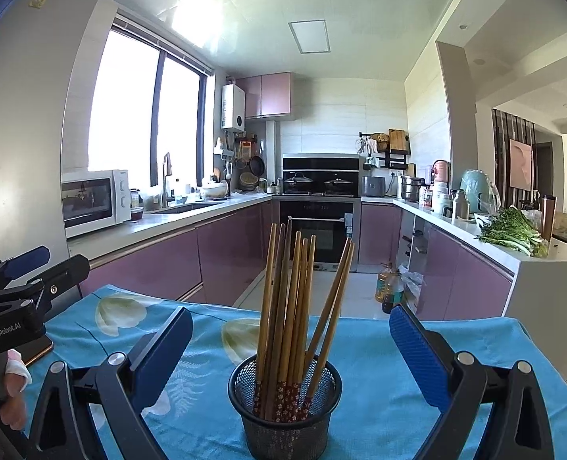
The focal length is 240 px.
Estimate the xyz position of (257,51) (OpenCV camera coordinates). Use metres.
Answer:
(-0.268, -1.785, 1.943)

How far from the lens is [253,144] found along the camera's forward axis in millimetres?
2900

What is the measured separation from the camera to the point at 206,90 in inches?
88.05

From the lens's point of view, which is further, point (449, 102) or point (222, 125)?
point (222, 125)

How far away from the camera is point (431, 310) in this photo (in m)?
1.09

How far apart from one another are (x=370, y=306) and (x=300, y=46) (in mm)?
2431

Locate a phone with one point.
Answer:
(40,351)

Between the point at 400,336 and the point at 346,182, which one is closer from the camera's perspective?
the point at 400,336

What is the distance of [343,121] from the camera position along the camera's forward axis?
2.71 m

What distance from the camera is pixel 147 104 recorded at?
4.963ft

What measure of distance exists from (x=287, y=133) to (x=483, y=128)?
234.3 cm

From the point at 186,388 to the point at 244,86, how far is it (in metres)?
3.12

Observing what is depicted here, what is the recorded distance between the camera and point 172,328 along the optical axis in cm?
8.5

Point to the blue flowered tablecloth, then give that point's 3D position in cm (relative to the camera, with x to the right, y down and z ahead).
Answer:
[387, 371], at (14.1, 19.1, 26.7)

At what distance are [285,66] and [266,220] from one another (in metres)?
1.78

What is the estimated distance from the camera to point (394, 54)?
1.75 metres

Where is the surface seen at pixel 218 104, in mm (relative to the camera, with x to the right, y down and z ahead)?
(-712, -1365, 2322)

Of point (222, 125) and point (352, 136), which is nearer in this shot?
point (222, 125)

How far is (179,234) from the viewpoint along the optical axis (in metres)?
1.08

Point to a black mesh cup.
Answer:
(287, 443)
